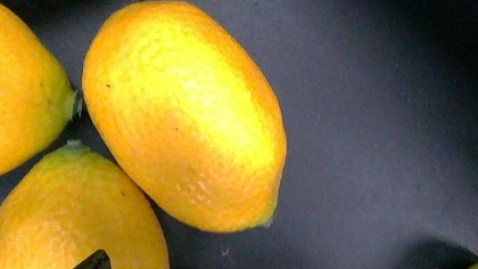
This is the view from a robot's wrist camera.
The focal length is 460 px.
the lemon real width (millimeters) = 50
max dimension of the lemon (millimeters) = 76
